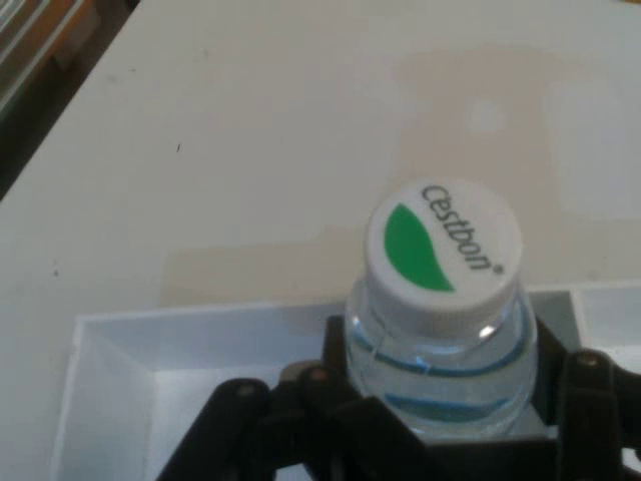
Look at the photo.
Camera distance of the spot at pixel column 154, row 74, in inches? 16.3 inches
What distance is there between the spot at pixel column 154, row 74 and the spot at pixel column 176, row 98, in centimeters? 2.9 centimeters
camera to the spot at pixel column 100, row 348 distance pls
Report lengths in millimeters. 258 millimeters
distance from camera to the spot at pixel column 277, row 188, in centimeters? 35.9 centimeters
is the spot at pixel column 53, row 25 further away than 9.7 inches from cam Yes
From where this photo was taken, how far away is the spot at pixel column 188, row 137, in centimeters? 38.4 centimeters
